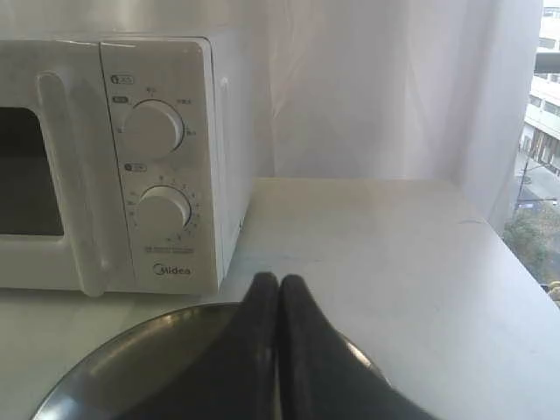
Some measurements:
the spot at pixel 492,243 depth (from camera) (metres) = 0.50
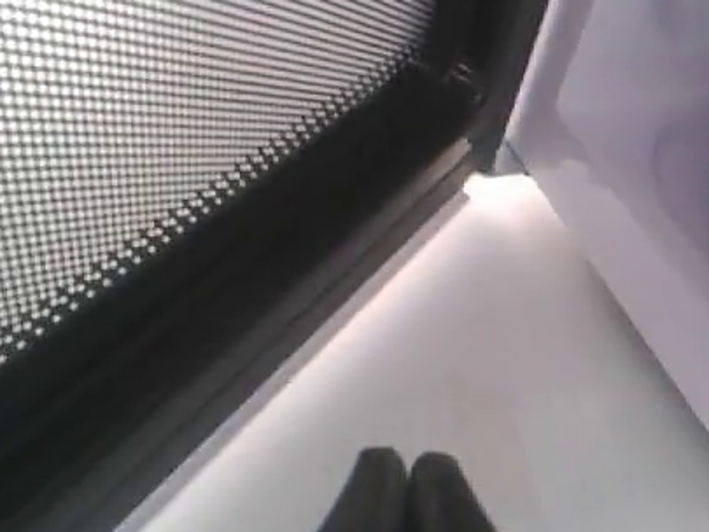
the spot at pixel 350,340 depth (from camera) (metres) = 0.26
